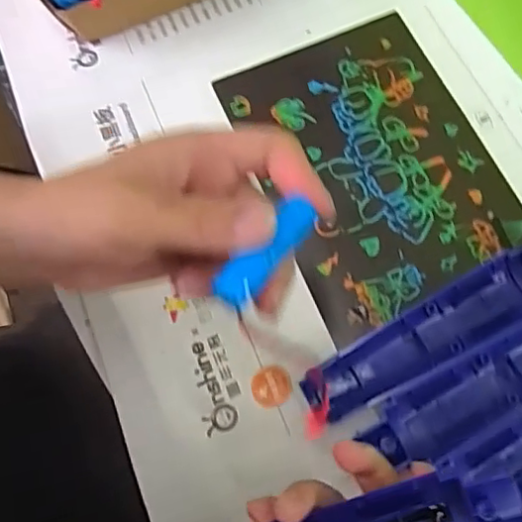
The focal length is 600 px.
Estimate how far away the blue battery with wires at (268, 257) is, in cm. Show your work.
Opposite edges: (307, 199), (223, 304)
True size ≈ 5.1 cm
Size in the image = sqrt((307 - 223)^2 + (304 - 199)^2) = 134 px
Depth = focal length * true size / size in the image = 600 * 5.1 / 134 = 22.8 cm
